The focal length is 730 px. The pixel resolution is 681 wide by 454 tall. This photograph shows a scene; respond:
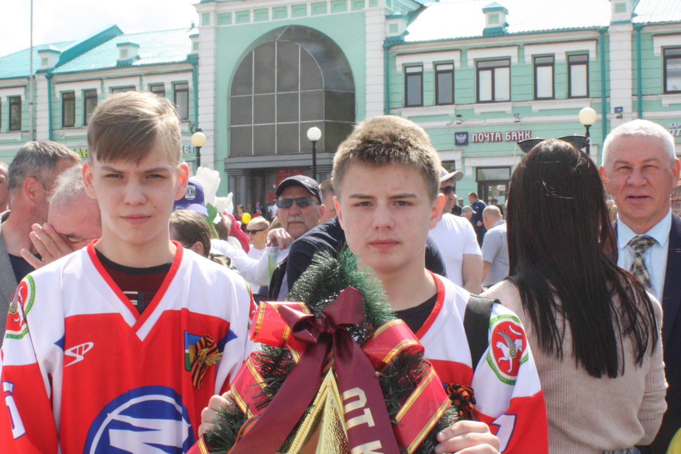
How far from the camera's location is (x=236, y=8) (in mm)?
26111

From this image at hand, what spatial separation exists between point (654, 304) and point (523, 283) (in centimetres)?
49

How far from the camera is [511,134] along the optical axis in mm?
23540

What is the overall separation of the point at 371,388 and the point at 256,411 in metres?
0.24

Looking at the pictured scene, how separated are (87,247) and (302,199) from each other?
11.6 ft

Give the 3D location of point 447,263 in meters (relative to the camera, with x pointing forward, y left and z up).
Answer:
(6.05, -0.88, -0.30)

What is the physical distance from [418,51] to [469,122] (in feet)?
9.54

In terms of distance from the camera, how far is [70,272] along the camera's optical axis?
7.22 ft

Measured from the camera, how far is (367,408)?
54.0 inches

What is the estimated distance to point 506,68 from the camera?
23.7 metres

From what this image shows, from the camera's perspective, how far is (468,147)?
24.0 metres

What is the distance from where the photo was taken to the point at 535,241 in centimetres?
262

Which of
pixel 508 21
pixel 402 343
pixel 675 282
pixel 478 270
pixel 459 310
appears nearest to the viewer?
pixel 402 343

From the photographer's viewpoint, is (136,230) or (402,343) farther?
(136,230)

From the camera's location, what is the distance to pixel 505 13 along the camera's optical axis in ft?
77.8

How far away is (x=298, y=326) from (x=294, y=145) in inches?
967

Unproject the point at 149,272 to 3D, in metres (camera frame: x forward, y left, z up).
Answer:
(2.29, 0.60, -0.14)

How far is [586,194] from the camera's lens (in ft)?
8.51

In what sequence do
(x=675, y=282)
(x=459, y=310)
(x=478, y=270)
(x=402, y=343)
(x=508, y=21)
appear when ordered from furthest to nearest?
(x=508, y=21), (x=478, y=270), (x=675, y=282), (x=459, y=310), (x=402, y=343)

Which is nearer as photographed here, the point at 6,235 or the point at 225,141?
the point at 6,235

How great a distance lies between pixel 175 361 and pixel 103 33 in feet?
108

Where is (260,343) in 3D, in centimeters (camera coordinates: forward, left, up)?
(153, 17, -24)

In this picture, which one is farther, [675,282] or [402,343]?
[675,282]
